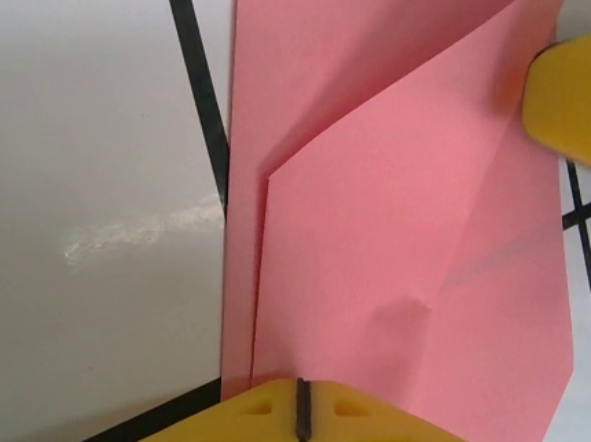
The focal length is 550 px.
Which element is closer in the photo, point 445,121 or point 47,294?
point 47,294

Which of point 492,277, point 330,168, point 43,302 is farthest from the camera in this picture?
point 492,277

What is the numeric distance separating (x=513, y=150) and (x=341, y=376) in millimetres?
72

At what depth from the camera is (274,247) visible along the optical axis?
97 millimetres

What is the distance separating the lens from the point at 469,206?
4.91 inches

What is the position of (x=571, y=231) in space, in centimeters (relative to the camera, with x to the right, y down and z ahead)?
(7.5, 0.3, 14.6)

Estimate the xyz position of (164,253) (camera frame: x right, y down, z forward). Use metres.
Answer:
(-0.021, 0.005, 0.087)

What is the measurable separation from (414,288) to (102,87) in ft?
0.237

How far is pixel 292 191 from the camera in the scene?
0.326ft

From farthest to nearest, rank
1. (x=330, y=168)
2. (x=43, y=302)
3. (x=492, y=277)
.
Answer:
(x=492, y=277) > (x=330, y=168) > (x=43, y=302)

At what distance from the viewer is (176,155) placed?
0.289 feet

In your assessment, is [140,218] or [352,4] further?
[352,4]

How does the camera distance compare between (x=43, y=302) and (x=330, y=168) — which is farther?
(x=330, y=168)

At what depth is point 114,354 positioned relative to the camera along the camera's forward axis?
82 mm

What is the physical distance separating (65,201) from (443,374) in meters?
0.085

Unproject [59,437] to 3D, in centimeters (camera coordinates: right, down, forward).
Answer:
(-3.4, 3.1, 7.8)

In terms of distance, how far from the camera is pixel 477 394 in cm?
12.4

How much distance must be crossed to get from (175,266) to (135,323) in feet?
0.035

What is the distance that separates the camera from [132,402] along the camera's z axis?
3.30 inches

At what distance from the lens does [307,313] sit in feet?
0.330

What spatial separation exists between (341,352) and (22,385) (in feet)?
0.180

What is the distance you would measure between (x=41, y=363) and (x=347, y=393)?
0.045 m

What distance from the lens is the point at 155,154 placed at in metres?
0.086
